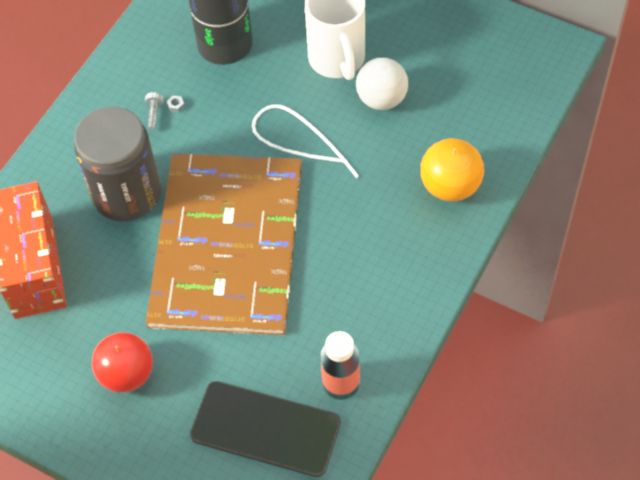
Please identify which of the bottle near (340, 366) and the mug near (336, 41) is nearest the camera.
bottle
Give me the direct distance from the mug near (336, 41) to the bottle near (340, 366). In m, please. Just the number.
0.46
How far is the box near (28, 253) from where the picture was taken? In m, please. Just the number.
1.51
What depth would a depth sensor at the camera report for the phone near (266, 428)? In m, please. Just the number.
1.47
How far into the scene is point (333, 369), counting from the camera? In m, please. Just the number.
1.43
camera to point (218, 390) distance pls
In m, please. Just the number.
1.49
